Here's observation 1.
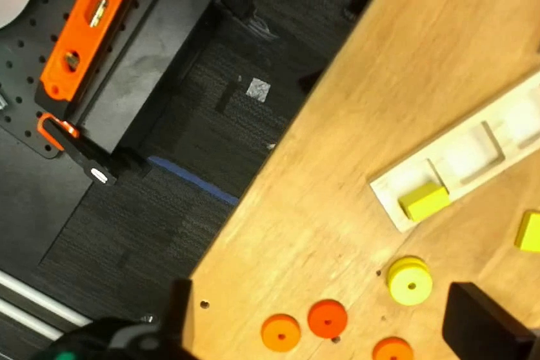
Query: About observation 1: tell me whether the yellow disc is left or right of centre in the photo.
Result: right
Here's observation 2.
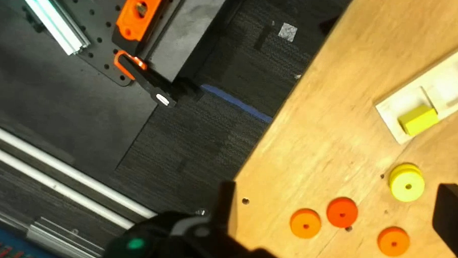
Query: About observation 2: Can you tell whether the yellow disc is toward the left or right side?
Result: right
